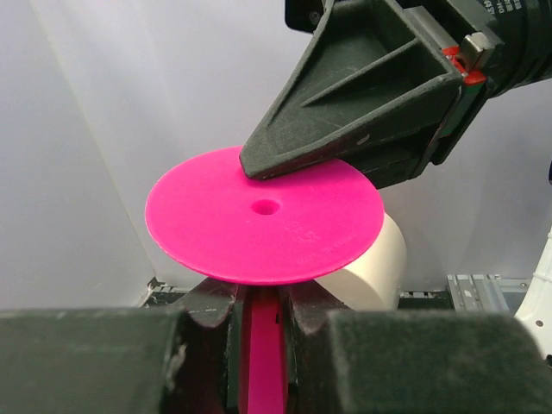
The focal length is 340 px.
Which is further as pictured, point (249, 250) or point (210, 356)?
point (249, 250)

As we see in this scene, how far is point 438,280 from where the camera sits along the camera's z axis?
2.308 feet

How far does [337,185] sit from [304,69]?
50 millimetres

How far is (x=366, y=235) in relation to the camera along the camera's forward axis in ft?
0.320

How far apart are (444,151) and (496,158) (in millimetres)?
484

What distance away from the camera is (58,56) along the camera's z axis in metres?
0.679

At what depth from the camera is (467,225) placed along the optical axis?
0.623 metres

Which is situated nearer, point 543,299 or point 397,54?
point 397,54

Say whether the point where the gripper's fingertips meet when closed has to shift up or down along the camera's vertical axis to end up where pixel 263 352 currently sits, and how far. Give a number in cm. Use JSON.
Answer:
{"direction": "down", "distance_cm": 2.1}

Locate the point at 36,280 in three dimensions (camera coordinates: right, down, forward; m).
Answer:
(-0.450, 0.138, 0.646)

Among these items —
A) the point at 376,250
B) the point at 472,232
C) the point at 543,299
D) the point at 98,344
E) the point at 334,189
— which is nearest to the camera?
the point at 98,344

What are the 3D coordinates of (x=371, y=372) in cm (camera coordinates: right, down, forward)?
(0.9, 1.5, 3.0)

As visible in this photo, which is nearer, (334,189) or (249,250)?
(249,250)

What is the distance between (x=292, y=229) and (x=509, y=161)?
0.589 meters

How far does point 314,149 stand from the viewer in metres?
0.117

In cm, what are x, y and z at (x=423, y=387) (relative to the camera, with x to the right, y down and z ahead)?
(1.4, 1.6, 3.0)

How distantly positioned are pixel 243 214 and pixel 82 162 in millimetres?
763

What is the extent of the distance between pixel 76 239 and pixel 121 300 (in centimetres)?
20.5

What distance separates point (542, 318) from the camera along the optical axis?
14.85 inches

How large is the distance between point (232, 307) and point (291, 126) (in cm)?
7.0

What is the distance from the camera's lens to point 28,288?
63.1 centimetres

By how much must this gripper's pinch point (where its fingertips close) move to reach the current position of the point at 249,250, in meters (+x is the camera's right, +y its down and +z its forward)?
(-0.004, -0.007, -0.055)

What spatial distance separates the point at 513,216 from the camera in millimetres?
588

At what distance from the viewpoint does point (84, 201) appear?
75.0 centimetres

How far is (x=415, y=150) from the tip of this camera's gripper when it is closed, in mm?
80

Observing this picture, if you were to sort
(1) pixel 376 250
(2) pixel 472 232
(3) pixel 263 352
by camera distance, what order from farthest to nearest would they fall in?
(2) pixel 472 232 > (1) pixel 376 250 > (3) pixel 263 352

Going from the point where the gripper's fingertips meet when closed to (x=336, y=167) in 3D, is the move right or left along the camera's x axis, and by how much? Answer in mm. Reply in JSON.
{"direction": "right", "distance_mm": 27}
